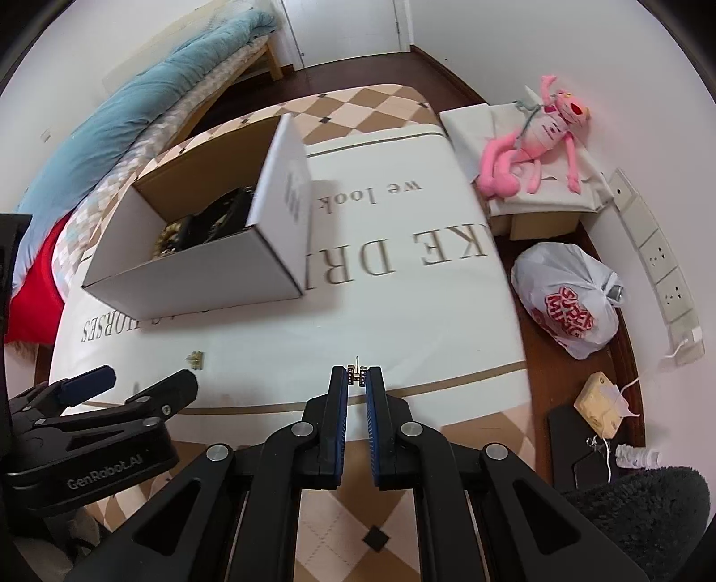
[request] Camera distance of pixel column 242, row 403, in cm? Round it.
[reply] 16cm
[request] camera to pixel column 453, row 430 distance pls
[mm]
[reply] 131mm
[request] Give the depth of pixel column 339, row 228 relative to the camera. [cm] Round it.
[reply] 20cm
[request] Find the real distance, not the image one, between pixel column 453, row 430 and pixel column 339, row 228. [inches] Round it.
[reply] 6in
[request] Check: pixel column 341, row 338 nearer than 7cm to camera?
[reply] no
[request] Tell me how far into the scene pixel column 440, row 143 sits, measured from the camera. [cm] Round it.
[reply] 23cm
